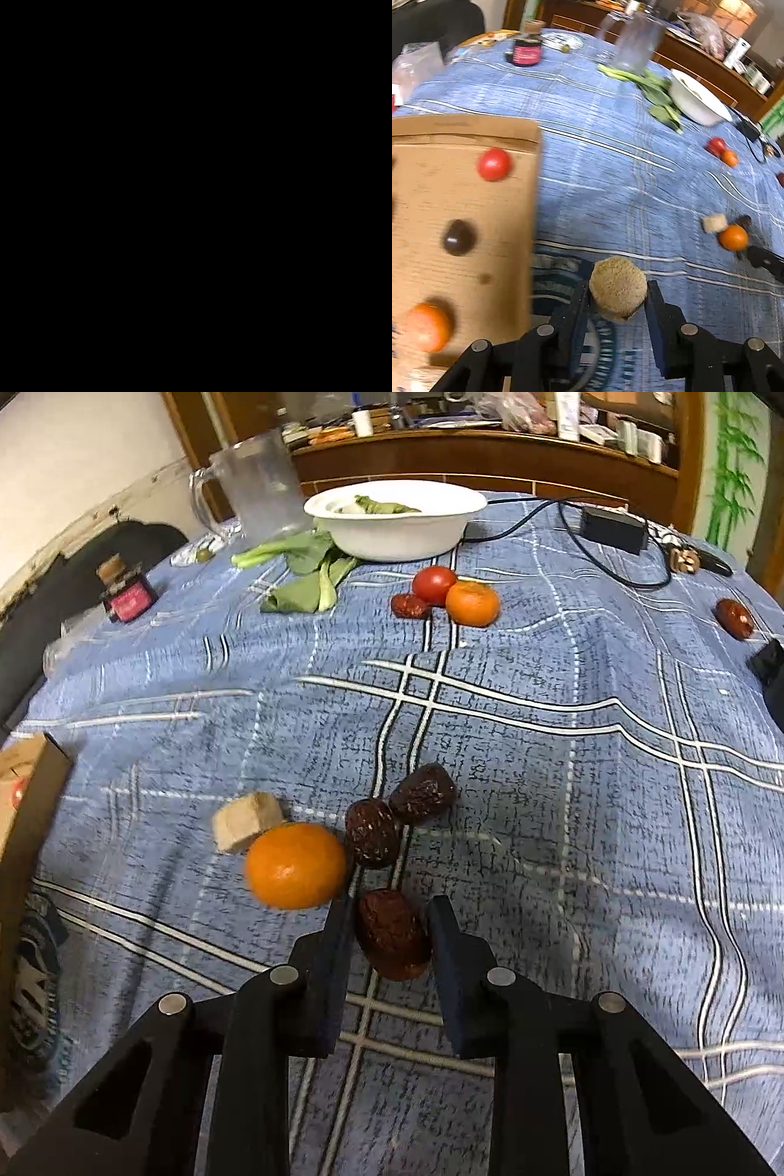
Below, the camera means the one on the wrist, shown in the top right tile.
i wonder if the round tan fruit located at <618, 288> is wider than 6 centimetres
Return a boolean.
False
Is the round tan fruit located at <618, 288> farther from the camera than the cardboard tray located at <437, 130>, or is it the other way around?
The cardboard tray.
